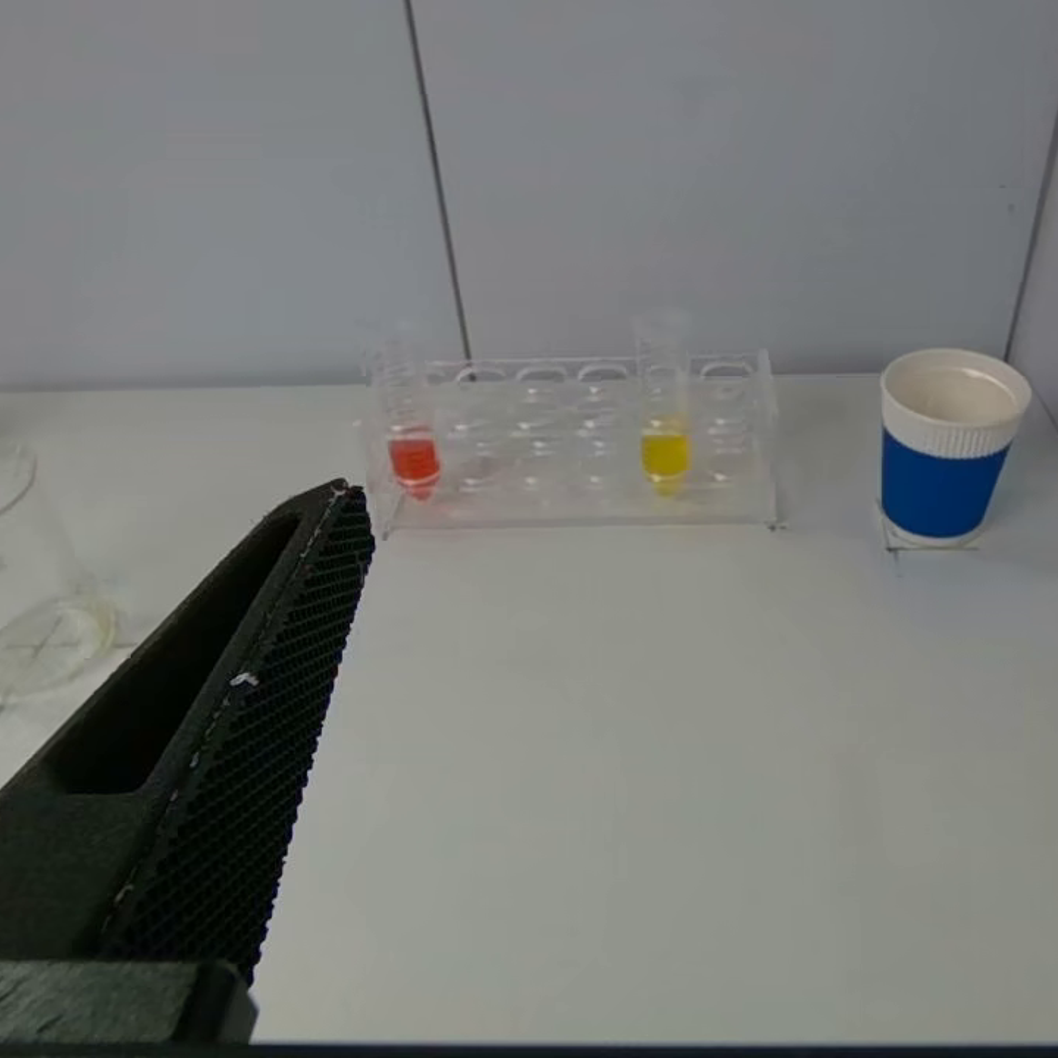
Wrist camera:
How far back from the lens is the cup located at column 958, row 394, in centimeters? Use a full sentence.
The distance from the camera to the cup located at column 958, row 394 is 51.7 cm.

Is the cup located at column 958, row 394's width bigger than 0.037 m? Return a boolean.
true

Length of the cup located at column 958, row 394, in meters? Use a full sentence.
The real-world length of the cup located at column 958, row 394 comes to approximately 0.107 m.

